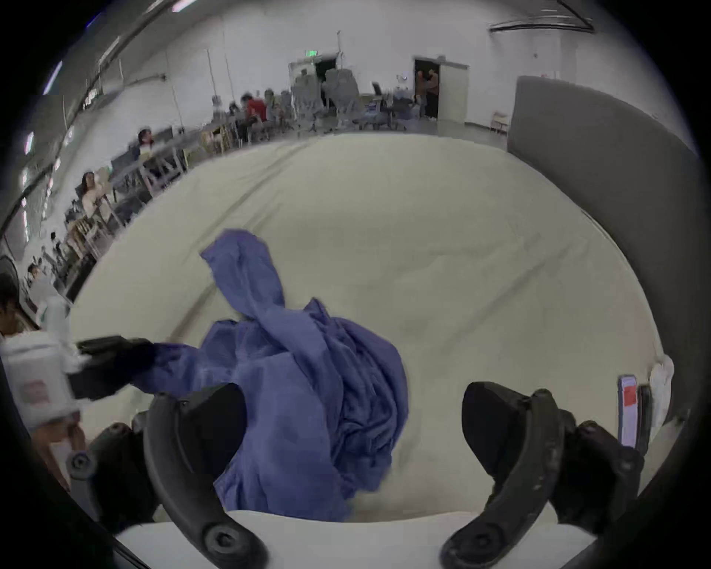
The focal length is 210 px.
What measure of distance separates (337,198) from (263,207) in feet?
0.521

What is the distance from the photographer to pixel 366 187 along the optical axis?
43.5 centimetres

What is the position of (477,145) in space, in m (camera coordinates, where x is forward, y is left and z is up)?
(0.825, -0.642, 0.736)

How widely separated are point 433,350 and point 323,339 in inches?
4.50

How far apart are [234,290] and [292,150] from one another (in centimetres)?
71.2

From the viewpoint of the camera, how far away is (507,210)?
384 millimetres

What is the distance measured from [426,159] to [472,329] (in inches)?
23.05

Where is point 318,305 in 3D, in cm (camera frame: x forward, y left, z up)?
(23.9, 4.3, -2.4)

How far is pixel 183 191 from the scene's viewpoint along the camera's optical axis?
0.562 metres

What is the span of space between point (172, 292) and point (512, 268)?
1.827 ft

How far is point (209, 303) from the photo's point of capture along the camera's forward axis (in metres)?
0.254

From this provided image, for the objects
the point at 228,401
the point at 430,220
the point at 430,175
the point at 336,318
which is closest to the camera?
the point at 228,401

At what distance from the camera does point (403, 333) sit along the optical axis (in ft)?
0.724

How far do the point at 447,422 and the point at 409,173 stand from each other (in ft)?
1.759

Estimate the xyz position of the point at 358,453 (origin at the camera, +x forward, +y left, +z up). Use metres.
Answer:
(0.134, -0.003, -0.135)

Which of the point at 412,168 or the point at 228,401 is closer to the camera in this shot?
the point at 228,401

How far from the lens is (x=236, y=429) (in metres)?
0.082

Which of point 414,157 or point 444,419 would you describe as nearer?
point 444,419

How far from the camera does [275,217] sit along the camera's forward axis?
374 millimetres

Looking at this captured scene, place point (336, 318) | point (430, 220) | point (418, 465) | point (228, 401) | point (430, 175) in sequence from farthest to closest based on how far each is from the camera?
point (430, 175) > point (430, 220) > point (336, 318) > point (418, 465) > point (228, 401)

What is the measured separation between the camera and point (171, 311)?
0.244 meters

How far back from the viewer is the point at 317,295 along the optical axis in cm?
25.8

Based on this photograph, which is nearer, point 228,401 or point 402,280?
point 228,401
